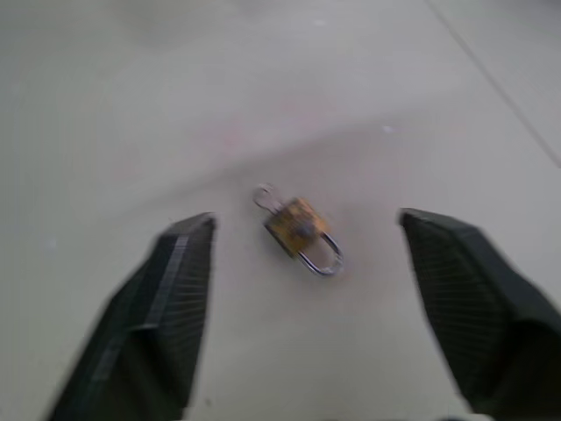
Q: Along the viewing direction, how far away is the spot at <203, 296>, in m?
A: about 0.08 m
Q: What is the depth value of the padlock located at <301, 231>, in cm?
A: about 16 cm
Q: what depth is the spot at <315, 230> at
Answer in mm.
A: about 157 mm
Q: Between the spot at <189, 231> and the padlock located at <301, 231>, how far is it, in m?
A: about 0.08 m
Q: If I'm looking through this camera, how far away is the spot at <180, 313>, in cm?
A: about 7 cm
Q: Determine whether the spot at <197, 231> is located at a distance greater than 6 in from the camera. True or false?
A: false
